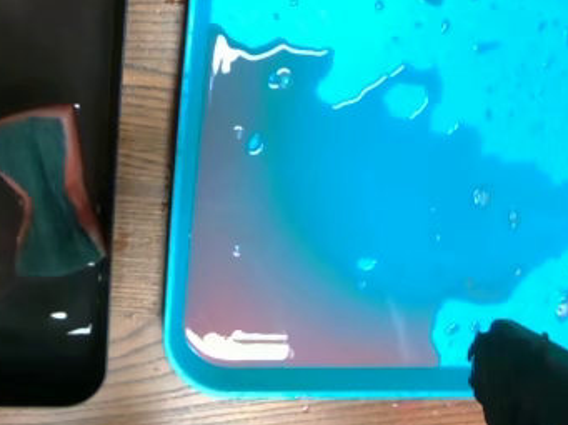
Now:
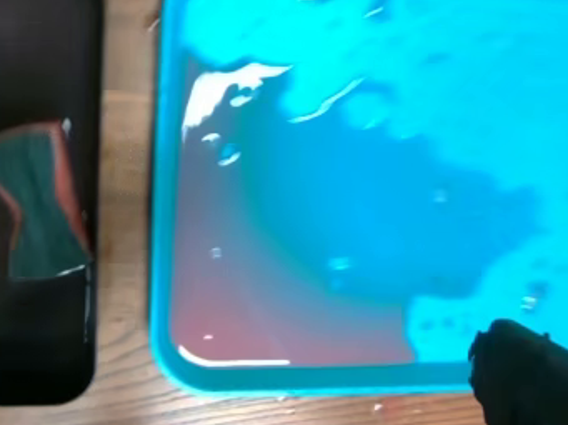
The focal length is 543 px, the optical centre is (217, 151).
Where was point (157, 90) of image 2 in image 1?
[180, 73]
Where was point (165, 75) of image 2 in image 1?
[190, 57]
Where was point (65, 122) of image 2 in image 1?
[77, 108]
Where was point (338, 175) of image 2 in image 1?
[372, 171]
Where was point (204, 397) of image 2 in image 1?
[216, 396]
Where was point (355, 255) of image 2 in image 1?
[382, 256]
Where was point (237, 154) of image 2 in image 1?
[262, 145]
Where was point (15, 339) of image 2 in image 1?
[21, 332]
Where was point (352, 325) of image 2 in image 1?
[375, 327]
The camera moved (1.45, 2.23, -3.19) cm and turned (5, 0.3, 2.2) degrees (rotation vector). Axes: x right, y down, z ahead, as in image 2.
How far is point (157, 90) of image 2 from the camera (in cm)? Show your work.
Match in image 1: (180, 73)
Lens distortion: small
With the camera's turn undone = (180, 73) rotated by (-5, -0.3, -2.2) degrees = (175, 122)
Shift in y = 122 − 90 = 32 px
Pixels from centre = 122 − 151 = -29 px
Depth = (focal length × move down − pixels from centre × move ahead) / shift = (543 × 2.23 − (-29) × (-3.19)) / 32 = (1210.89 − 92.51) / 32 = 1118.38 / 32 = 34.9 cm
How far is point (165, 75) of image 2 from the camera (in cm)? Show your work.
Match in image 1: (190, 57)
Lens distortion: small
With the camera's turn undone = (190, 57) rotated by (-5, -0.3, -2.2) degrees = (185, 106)
Shift in y = 106 − 75 = 31 px
Pixels from centre = 106 − 151 = -45 px
Depth = (focal length × move down − pixels from centre × move ahead) / shift = (543 × 2.23 − (-45) × (-3.19)) / 31 = (1210.89 − 143.55) / 31 = 1067.34 / 31 = 34.4 cm
